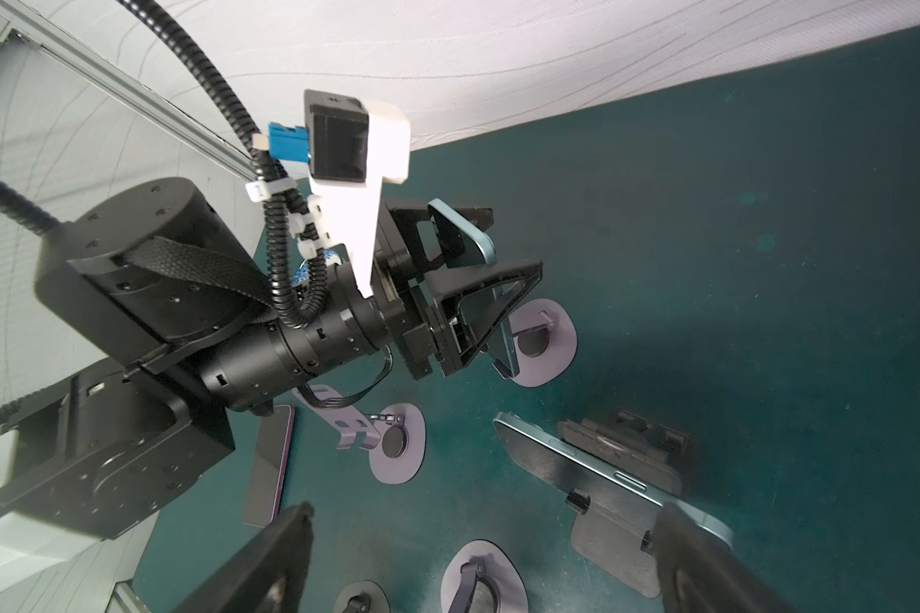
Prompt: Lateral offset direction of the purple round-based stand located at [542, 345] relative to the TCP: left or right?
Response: Right.

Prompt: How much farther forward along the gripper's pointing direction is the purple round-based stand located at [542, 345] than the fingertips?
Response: 10 inches.

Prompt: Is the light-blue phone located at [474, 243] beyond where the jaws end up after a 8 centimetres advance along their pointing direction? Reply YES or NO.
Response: YES.

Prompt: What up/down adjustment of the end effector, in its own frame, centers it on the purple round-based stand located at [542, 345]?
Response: Down 4 inches.

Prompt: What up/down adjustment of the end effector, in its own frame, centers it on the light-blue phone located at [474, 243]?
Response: Up 1 inch.

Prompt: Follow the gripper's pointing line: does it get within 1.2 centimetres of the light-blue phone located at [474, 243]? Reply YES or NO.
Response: NO.

